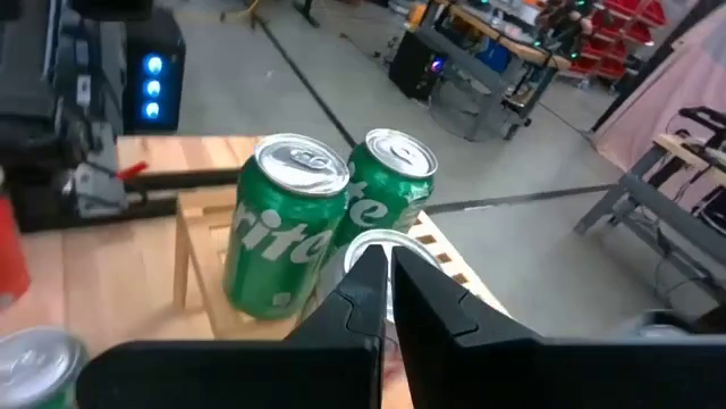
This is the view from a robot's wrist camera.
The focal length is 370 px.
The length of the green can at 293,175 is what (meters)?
~0.126 m.
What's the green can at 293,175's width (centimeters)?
~5.9 cm.
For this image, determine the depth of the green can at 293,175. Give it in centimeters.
~19.9 cm.
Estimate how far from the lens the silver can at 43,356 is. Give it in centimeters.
~24.0 cm.
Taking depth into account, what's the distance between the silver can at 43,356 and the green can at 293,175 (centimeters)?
~21.2 cm.
